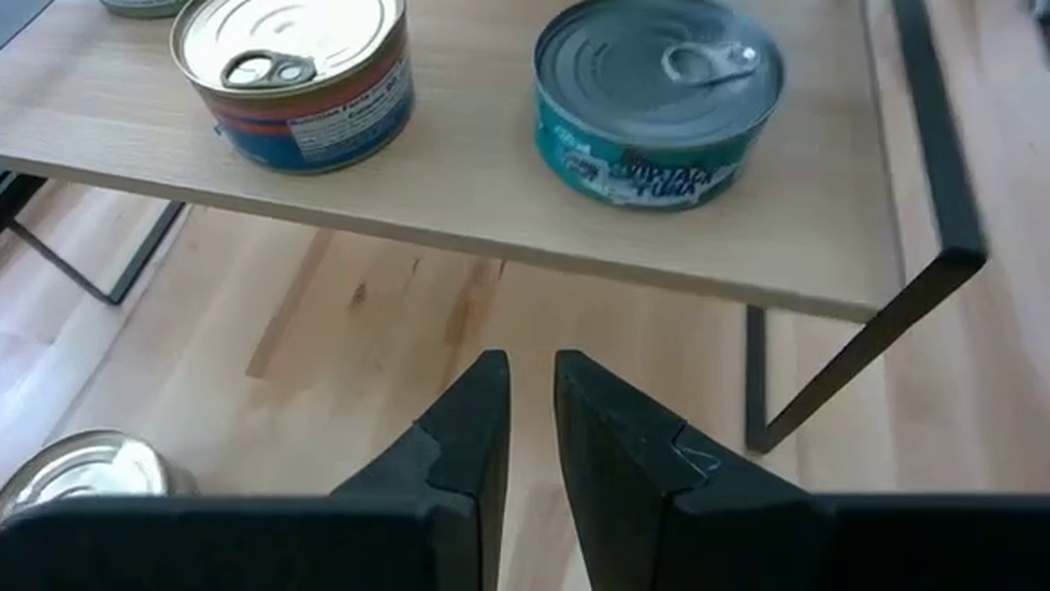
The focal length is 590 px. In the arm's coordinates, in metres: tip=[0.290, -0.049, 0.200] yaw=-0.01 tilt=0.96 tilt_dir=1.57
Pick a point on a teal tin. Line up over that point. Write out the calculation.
Teal tin: pixel (658, 69)
Where the gripper would land: (511, 560)
Error right in the picture ≈ 0.052 m
Error up in the picture ≈ 0.127 m
Picture right, in the arm's axes = (cos(yaw), sin(yaw)) = (cos(-0.01), sin(-0.01)) = (1.000, -0.010)
Picture up, in the arm's axes = (-sin(yaw), cos(yaw)) = (0.010, 1.000)
Move = error right × picture right + error up × picture up = 0.052 × (1.000, -0.010) + 0.127 × (0.010, 1.000) = (0.053, 0.126) m
New position = tip + move = (0.290, -0.049) + (0.053, 0.126) = (0.343, 0.077) m
Length of the move = √(0.053² + 0.126²) = 0.137 m
Lined up before moving (within 0.02 m)? 0.137 ≥ 0.02, so no
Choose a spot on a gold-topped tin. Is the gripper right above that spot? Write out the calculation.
Gold-topped tin: pixel (289, 58)
Where the gripper would land: (511, 560)
Error right in the picture ≈ -0.076 m
Error up in the picture ≈ 0.130 m
Picture right, in the arm's axes = (cos(yaw), sin(yaw)) = (cos(-0.01), sin(-0.01)) = (1.000, -0.010)
Picture up, in the arm's axes = (-sin(yaw), cos(yaw)) = (0.010, 1.000)
Move = error right × picture right + error up × picture up = -0.076 × (1.000, -0.010) + 0.130 × (0.010, 1.000) = (-0.075, 0.131) m
New position = tip + move = (0.290, -0.049) + (-0.075, 0.131) = (0.215, 0.082) m
Length of the move = √((-0.075)² + 0.131²) = 0.151 m
Lined up (within 0.02 m)? 0.151 ≥ 0.02, so no
